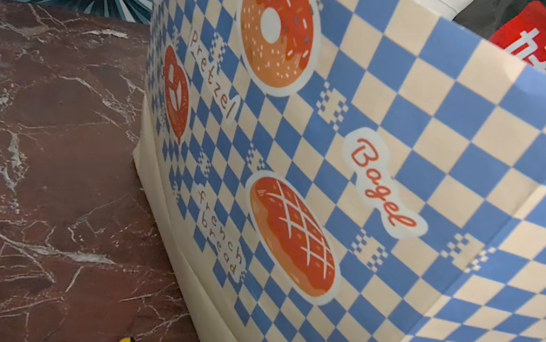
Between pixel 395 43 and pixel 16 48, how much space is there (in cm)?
48.9

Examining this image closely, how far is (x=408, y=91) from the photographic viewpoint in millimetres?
126

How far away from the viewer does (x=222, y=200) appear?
223mm

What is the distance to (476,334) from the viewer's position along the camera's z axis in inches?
6.44

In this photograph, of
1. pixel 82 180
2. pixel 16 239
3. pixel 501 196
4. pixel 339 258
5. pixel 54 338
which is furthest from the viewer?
pixel 82 180

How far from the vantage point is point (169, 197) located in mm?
298

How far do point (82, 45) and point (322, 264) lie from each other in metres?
0.461

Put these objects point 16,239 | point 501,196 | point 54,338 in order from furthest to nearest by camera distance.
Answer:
point 16,239 → point 54,338 → point 501,196

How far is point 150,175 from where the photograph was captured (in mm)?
349

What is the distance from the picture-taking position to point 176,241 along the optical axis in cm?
30.1

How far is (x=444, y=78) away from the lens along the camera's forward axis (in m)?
0.118

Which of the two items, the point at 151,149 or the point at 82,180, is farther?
the point at 82,180

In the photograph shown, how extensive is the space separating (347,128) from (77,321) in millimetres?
252

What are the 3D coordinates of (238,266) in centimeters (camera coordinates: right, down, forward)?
(-1.8, 4.5, 22.4)

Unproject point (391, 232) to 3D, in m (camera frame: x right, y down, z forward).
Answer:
(0.039, 0.019, 0.147)

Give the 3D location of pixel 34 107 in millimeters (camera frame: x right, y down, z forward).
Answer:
(-241, -61, 420)

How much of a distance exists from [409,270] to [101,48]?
19.31 inches

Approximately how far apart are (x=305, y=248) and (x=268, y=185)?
29 mm

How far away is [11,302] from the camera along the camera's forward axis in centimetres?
29.7

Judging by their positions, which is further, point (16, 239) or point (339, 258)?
point (16, 239)

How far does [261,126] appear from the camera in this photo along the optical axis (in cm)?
18.0

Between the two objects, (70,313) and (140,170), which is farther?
(140,170)
